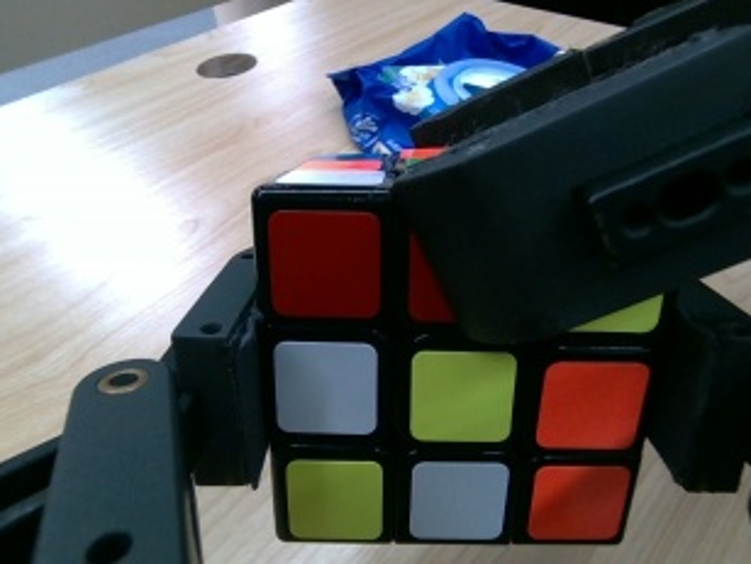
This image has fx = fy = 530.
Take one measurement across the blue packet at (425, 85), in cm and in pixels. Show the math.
Physical size ≈ 13.2 cm
Opposite edges: (347, 121), (534, 36)
Apparent size = √((534 - 347)² + (121 - 36)²) = 205 px
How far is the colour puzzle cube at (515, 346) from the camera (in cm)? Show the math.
Physical size ≈ 6.0 cm
Opposite edges: (262, 346), (657, 346)
Apparent size = 657 - 262 = 395 px
Depth = focal length · physical size / apparent size = 530 · 6.0 / 395 = 8.1 cm
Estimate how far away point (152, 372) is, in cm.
7.3
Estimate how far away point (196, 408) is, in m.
0.073
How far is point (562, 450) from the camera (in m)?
0.084
